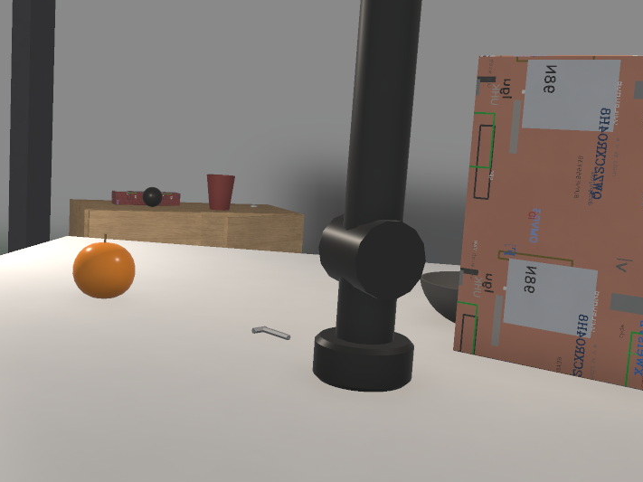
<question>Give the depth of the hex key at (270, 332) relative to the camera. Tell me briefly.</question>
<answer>Along the camera's viewing axis, the hex key at (270, 332) is 77.8 cm out.</answer>
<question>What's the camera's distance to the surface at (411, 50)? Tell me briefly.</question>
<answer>The surface at (411, 50) lies at roughly 60.7 cm from the camera.</answer>
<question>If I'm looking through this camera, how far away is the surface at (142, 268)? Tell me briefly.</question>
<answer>The distance between the lens and the surface at (142, 268) is 111.0 cm.</answer>
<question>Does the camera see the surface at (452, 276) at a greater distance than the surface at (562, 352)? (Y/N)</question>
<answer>Y.</answer>
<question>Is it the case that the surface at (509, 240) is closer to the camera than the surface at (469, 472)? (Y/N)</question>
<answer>N.</answer>
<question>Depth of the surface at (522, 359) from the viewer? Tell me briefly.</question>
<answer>The estimated depth of the surface at (522, 359) from the camera is 72.8 cm.</answer>
